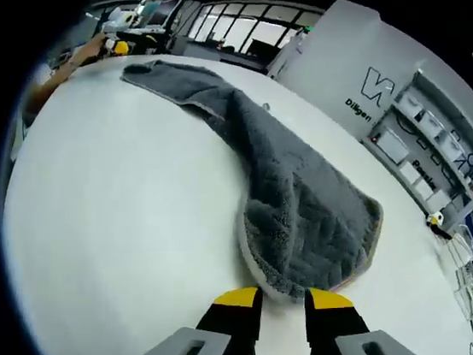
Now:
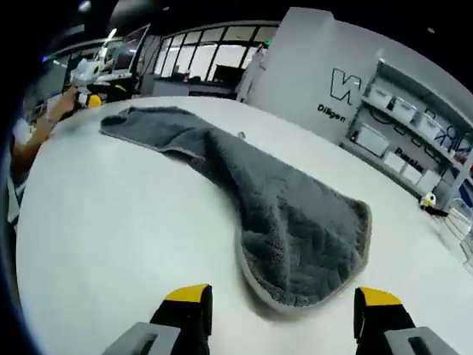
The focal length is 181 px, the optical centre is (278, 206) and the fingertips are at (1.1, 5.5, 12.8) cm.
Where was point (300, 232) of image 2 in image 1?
[309, 215]
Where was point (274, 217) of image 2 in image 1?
[288, 192]
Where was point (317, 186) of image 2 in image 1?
[334, 173]
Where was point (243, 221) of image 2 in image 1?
[252, 190]
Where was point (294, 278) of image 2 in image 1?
[294, 263]
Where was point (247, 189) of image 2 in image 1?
[264, 155]
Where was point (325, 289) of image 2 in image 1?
[324, 283]
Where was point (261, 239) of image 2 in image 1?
[269, 212]
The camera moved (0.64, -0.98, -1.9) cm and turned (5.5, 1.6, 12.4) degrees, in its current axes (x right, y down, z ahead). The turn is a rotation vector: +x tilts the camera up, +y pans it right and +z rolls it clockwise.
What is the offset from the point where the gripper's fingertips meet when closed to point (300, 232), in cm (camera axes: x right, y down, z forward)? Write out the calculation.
Match in image 1: (309, 215)
Lens distortion: small
Corrected for the turn = (309, 215) rotated by (-5.5, -1.6, -12.4) degrees = (307, 226)
Disparity in x = 307 - 300 = 7 px, too small to triangulate
Depth ≈ 21.6 cm
Right of the camera = (x - centre x) * depth / focal length = (300 - 278) * 21.6 / 181 = 2.6 cm
Down from the camera = (y - centre y) * depth / focal length = (232 - 206) * 21.6 / 181 = 3.1 cm
Offset = (right, down, depth) - fingertips = (2.6, 3.1, 21.6) - (1.1, 5.5, 12.8) = (1.5, -2.4, 8.8) cm
Would closing now pinch that exact spot? no
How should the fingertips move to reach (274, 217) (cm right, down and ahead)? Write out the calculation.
Match in image 1: (288, 192)
Lens distortion: small
Corrected for the turn = (288, 192) rotated by (-5.5, -1.6, -12.4) degrees = (282, 208)
Disparity in y = 208 - 217 = -9 px, too small to triangulate
Depth ≈ 18.3 cm
Right of the camera = (x - centre x) * depth / focal length = (274 - 278) * 18.3 / 181 = -0.4 cm
Down from the camera = (y - centre y) * depth / focal length = (217 - 206) * 18.3 / 181 = 1.1 cm
Offset = (right, down, depth) - fingertips = (-0.4, 1.1, 18.3) - (1.1, 5.5, 12.8) = (-1.5, -4.4, 5.5) cm
Would closing now pinch that exact spot? no
